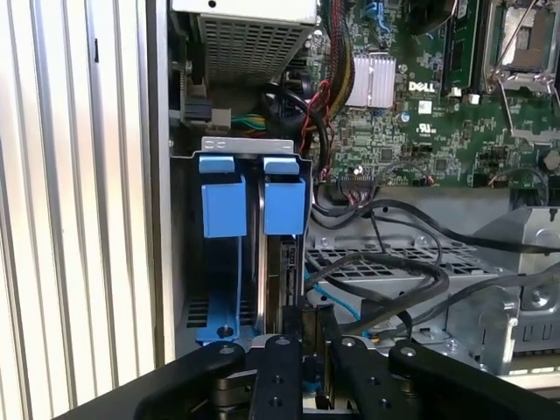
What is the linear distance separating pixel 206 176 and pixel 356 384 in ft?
0.377

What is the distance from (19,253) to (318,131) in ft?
0.881

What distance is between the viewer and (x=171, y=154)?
15.4 cm

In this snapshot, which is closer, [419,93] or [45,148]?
[45,148]

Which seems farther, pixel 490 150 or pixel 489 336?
pixel 490 150

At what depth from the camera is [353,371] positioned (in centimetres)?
9.0

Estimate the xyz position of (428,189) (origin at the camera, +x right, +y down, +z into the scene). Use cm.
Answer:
(15.1, -2.6, 35.0)

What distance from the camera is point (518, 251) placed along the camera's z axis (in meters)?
0.271

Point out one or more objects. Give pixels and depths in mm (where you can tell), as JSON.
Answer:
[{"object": "light blue wire", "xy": [338, 301]}, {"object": "disk", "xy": [286, 263], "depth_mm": 183}]

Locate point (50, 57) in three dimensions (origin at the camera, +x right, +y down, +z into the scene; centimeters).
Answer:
(-18.5, -12.7, 27.7)

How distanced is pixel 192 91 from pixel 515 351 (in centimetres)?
31.8

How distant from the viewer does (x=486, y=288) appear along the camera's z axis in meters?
0.229

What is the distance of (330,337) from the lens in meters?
0.121

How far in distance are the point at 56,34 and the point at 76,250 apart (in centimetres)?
17.8

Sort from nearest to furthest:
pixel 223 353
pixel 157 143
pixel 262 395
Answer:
pixel 262 395 < pixel 223 353 < pixel 157 143

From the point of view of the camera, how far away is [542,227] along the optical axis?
271 millimetres

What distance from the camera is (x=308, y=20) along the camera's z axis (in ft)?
0.500

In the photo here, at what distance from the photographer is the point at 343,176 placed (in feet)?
1.037
